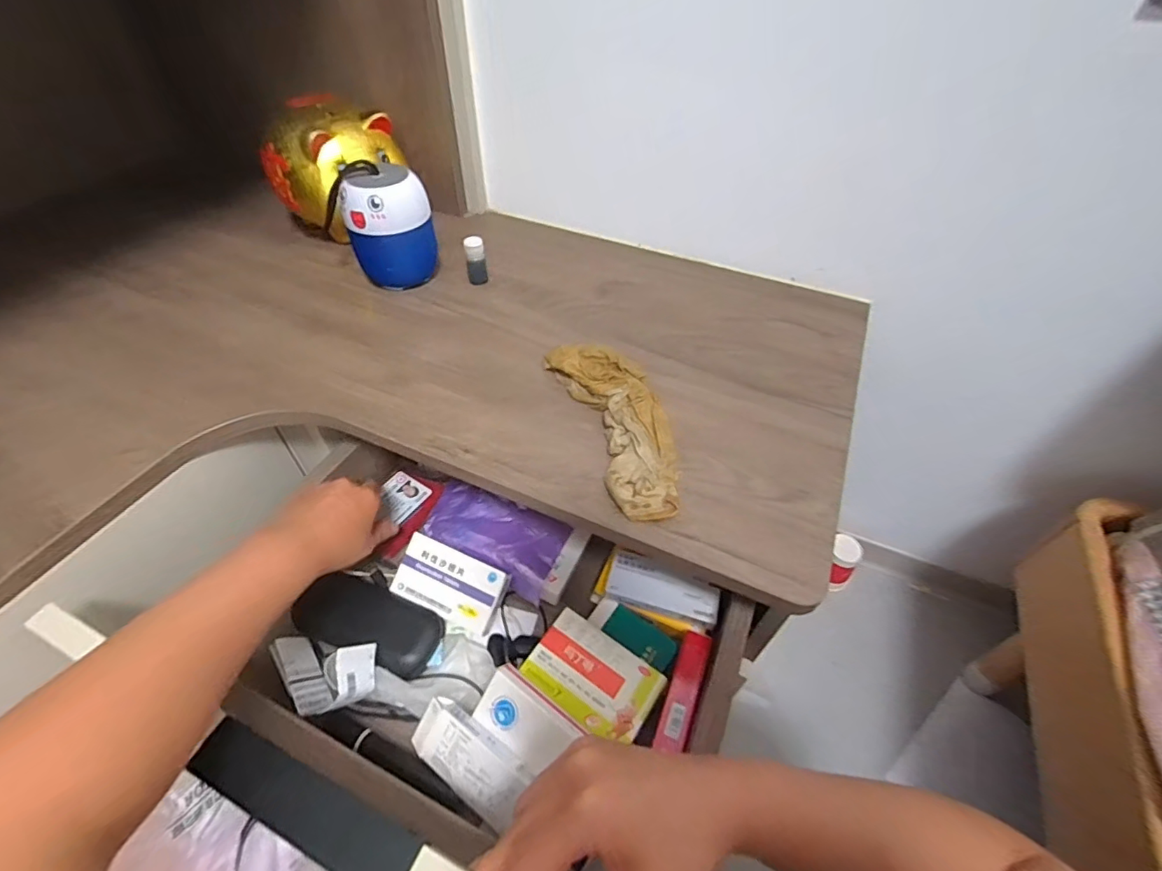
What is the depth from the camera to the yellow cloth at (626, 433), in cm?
44.7
